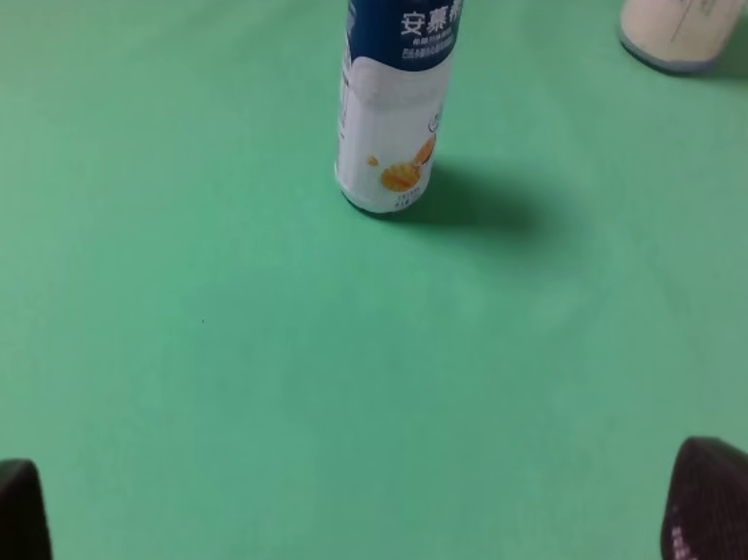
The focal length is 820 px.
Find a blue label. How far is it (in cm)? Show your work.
Pixel: (404, 22)
Edge pixels: (347, 26), (457, 26)
Size in the image = 457 - 347 = 110 px
Actual size: about 4.5 cm
Distance = focal length * actual size / size in the image = 820 * 4.5 / 110 = 33.5 cm
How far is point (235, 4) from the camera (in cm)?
51.6
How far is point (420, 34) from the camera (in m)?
0.332
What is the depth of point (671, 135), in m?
0.466
